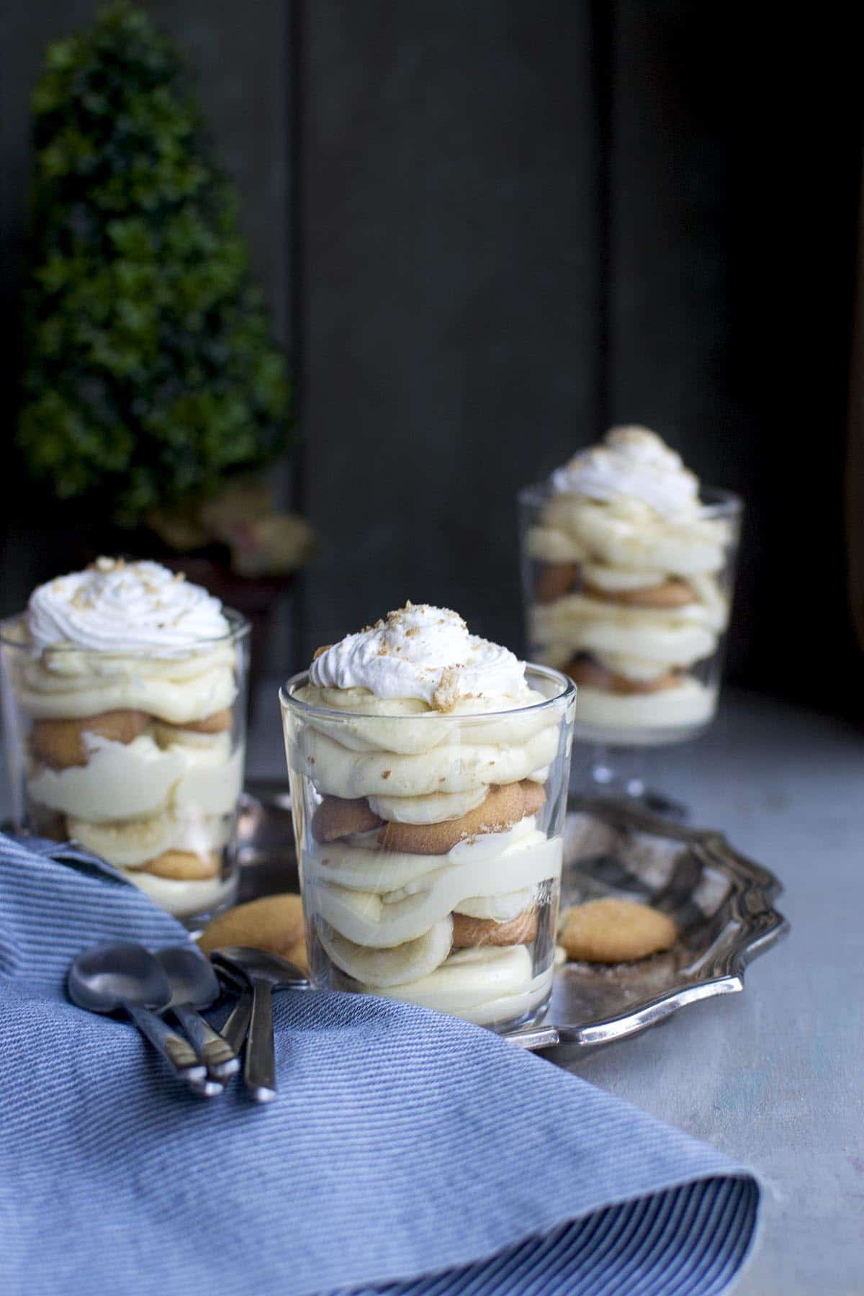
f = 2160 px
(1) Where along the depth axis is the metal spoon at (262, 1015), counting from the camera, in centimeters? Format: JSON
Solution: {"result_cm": 56.8}
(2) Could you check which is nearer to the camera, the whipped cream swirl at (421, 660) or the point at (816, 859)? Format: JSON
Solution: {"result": "whipped cream swirl at (421, 660)"}
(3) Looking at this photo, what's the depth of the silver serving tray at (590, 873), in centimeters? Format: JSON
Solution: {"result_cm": 75.4}
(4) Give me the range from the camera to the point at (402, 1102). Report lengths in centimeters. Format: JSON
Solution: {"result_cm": 53.3}
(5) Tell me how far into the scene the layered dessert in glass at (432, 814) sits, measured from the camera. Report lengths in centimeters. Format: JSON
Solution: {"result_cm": 56.8}
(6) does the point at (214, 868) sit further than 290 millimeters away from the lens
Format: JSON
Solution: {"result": true}
